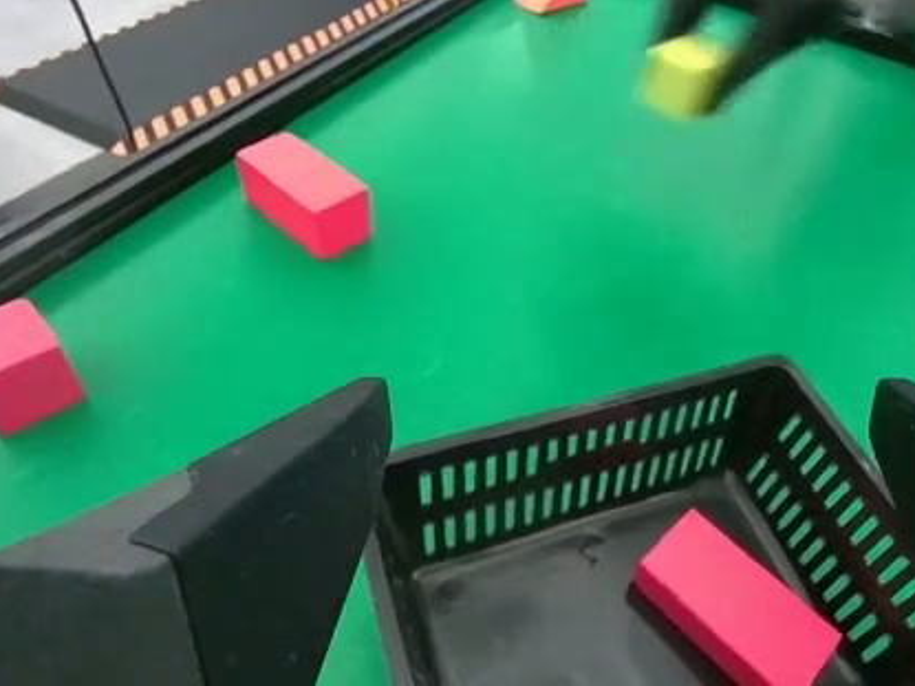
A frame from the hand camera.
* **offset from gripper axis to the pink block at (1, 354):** left: 20.3 cm, down: 4.6 cm
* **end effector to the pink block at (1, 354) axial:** 12.4 cm
